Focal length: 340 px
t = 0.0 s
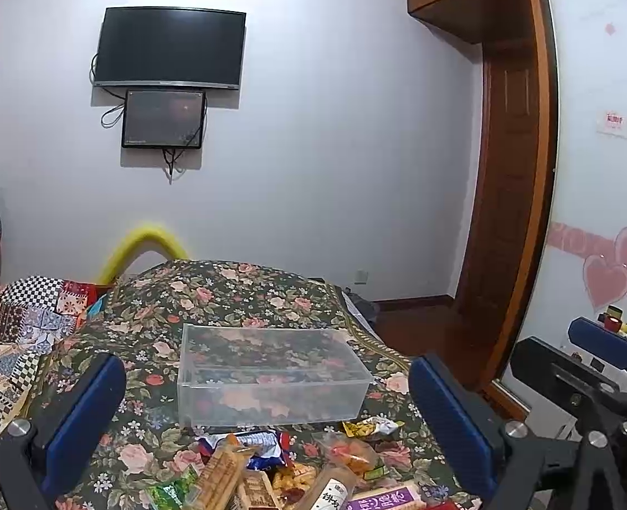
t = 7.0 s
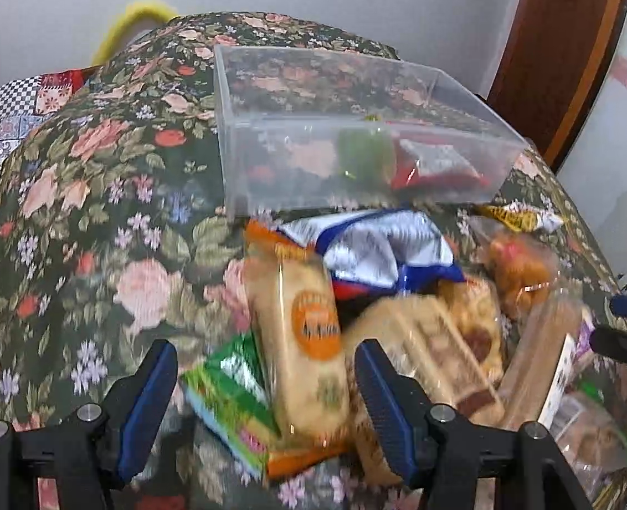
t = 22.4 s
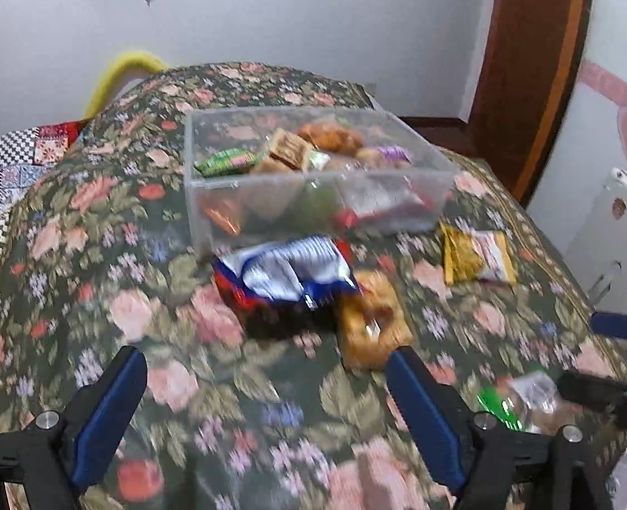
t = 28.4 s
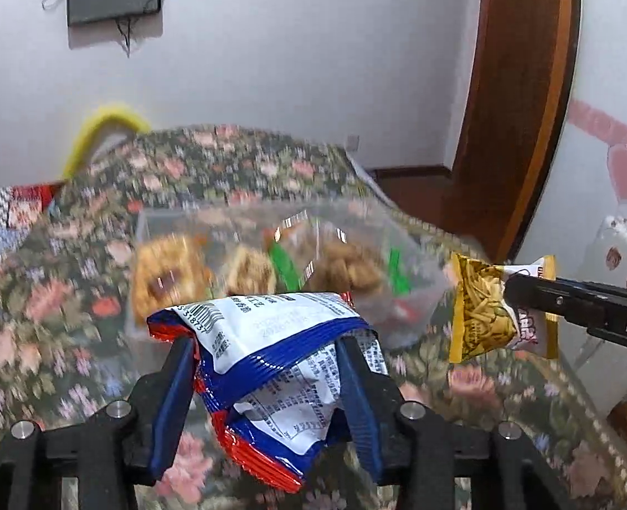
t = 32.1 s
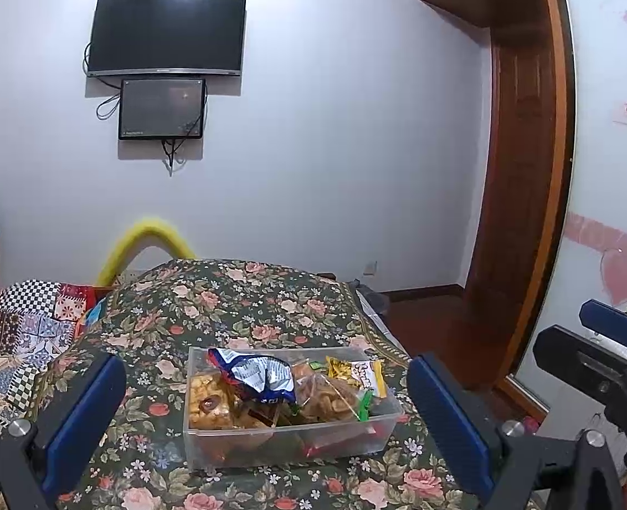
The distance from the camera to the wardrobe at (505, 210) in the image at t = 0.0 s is 1.96 m.
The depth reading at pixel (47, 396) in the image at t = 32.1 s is 0.37 m.
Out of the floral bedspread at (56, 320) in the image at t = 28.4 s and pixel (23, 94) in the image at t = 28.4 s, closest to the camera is the floral bedspread at (56, 320) in the image at t = 28.4 s.
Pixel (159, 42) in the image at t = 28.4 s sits 1.12 m from the camera.
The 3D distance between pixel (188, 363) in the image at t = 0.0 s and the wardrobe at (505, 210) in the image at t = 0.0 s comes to 2.14 m.
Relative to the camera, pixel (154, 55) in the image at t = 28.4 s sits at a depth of 1.14 m.
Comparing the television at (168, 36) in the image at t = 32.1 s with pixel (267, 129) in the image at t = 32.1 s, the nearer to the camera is the television at (168, 36) in the image at t = 32.1 s.
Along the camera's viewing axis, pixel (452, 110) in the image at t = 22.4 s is 2.15 m out.
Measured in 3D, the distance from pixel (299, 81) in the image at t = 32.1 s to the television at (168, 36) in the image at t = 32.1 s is 0.68 m.
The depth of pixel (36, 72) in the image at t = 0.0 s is 1.09 m.
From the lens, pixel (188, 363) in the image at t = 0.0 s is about 0.44 m away.
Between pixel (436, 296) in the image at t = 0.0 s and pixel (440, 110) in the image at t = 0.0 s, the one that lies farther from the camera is pixel (436, 296) in the image at t = 0.0 s.
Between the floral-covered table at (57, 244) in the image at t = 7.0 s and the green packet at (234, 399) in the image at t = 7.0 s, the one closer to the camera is the green packet.
